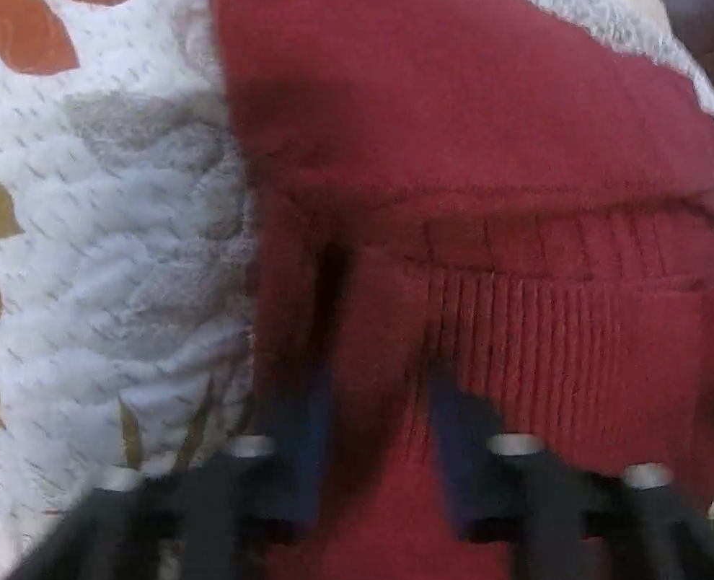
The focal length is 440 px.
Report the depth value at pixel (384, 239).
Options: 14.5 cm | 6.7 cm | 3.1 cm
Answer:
14.5 cm
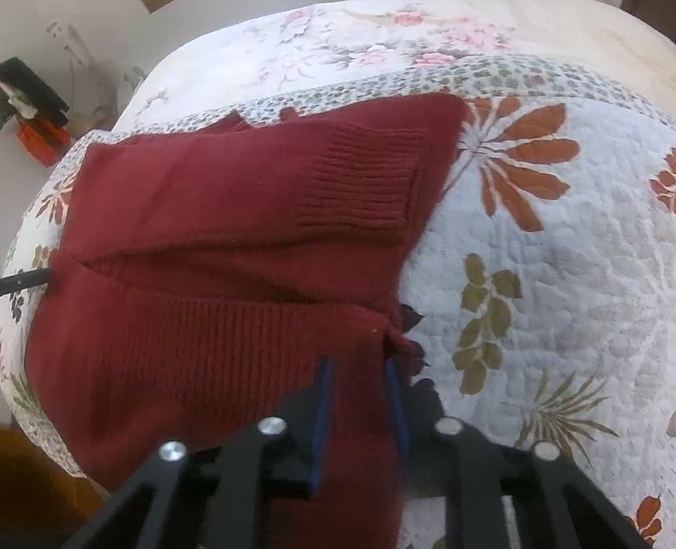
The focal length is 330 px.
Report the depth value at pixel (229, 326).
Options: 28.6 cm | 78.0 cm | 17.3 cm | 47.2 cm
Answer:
17.3 cm
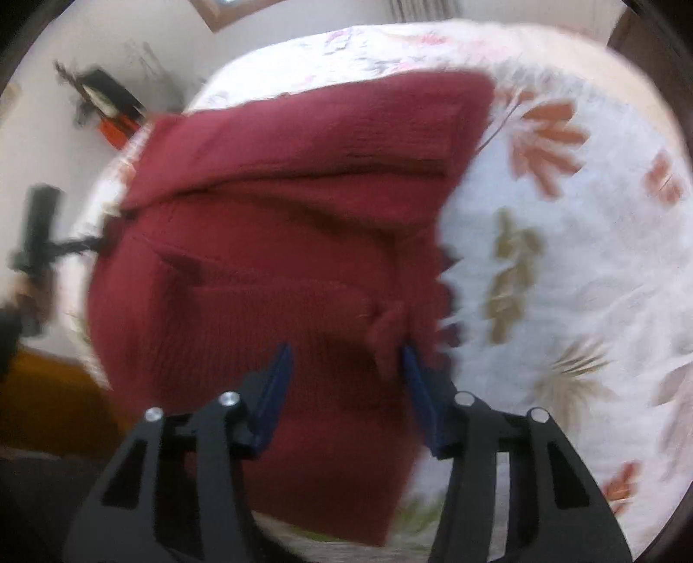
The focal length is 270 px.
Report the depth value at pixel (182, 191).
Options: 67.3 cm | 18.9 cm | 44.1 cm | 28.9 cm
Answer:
18.9 cm
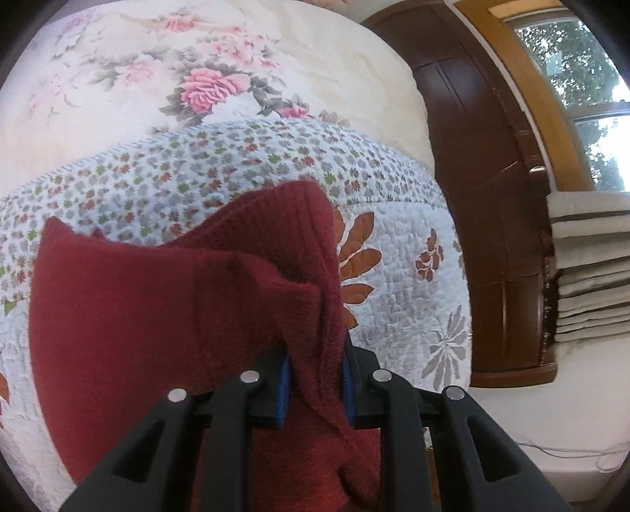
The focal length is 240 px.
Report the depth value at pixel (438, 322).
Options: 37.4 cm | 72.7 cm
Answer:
37.4 cm
